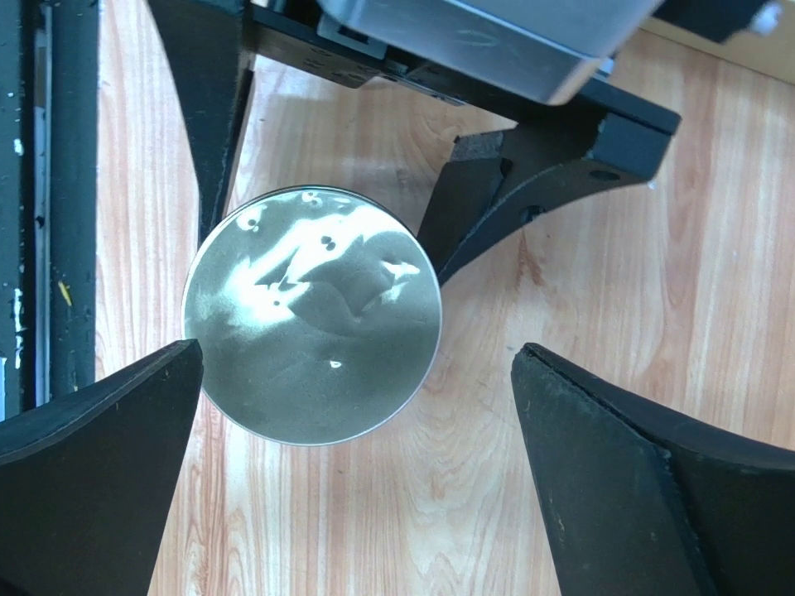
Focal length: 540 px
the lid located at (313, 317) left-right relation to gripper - left
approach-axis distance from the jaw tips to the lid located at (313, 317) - 18 millimeters
